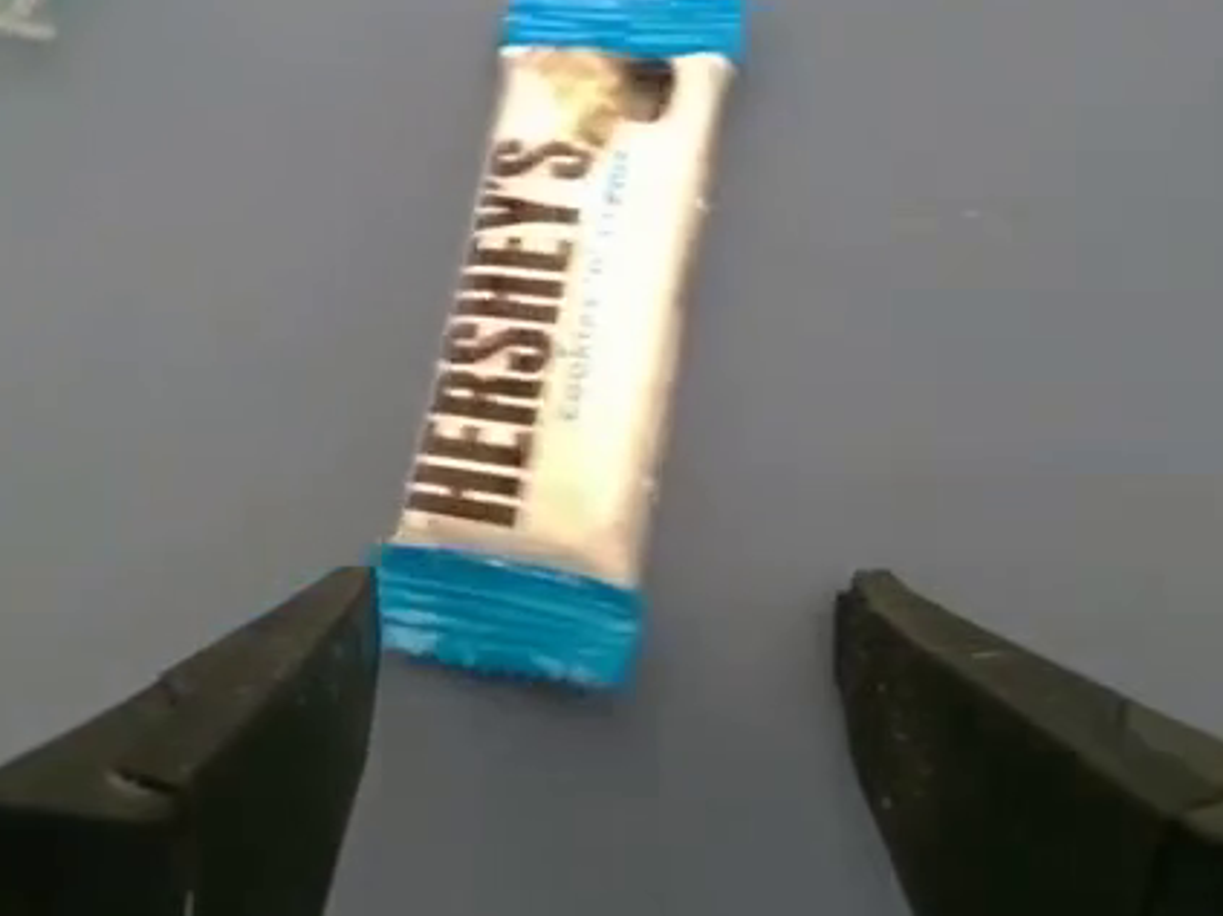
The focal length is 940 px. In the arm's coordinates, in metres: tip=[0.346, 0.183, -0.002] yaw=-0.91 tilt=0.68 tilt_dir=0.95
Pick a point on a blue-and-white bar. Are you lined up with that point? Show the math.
Blue-and-white bar: pixel (565, 325)
Going straight down, the gripper lands at: (617, 606)
Gap right in the picture ≈ -0.005 m
Gap up in the picture ≈ 0.036 m
Picture right, in the arm's axes = (cos(yaw), sin(yaw)) = (cos(-0.91), sin(-0.91)) = (0.614, -0.790)
Picture up, in the arm's axes = (-sin(yaw), cos(yaw)) = (0.790, 0.614)
Move = gap right × picture right + gap up × picture up = -0.005 × (0.614, -0.790) + 0.036 × (0.790, 0.614) = (0.025, 0.026) m
New position = tip + move = (0.346, 0.183) + (0.025, 0.026) = (0.371, 0.209) m
Distance to move = √(0.025² + 0.026²) = 0.036 m
Lined up (within 0.02 m)? 0.036 ≥ 0.02, so no
